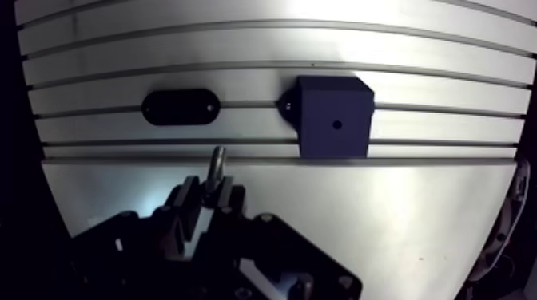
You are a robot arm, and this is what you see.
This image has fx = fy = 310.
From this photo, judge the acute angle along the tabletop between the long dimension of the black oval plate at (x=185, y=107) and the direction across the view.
2°.
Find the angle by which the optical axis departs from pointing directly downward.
24°.
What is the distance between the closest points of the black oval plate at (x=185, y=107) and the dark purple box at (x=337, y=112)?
9.8 cm.
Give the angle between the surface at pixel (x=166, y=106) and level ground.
28°.
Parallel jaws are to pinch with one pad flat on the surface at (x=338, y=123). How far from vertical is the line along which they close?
1°.
